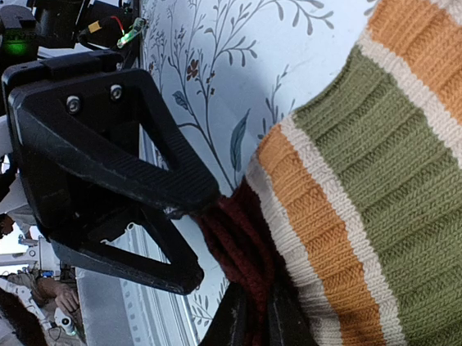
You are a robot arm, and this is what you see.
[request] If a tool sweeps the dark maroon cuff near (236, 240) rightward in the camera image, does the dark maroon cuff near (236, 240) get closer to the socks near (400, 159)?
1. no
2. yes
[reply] 2
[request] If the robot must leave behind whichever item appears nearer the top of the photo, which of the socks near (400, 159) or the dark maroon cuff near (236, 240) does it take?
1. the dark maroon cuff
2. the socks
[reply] 1
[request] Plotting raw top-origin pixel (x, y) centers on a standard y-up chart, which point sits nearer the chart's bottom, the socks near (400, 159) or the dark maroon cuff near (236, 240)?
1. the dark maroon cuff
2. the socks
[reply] 2
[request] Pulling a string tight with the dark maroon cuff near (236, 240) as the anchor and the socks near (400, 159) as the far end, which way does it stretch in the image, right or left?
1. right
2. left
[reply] 1
